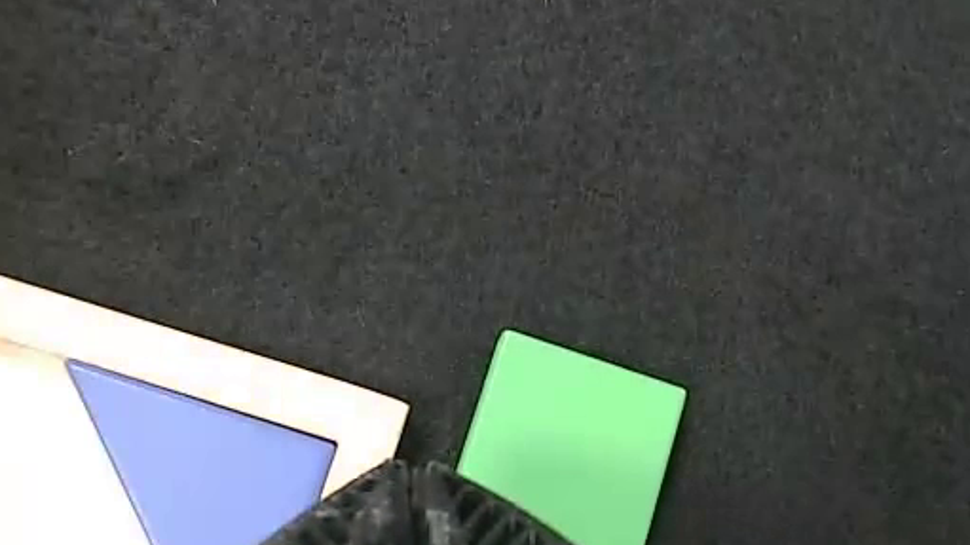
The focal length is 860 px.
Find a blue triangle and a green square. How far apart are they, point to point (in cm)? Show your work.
Blue triangle: pixel (217, 477), depth ≈ 14.9 cm
Green square: pixel (572, 433), depth ≈ 15.4 cm
Difference across the image ≈ 6.2 cm
Depth difference = 15.4 − 14.9 = 0.5 cm
Distance = √(difference across the image² + depth difference²) = √(6.2² + 0.5²) = 6.2 cm
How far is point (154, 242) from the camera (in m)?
0.159
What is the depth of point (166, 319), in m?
0.157
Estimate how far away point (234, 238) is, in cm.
16.1
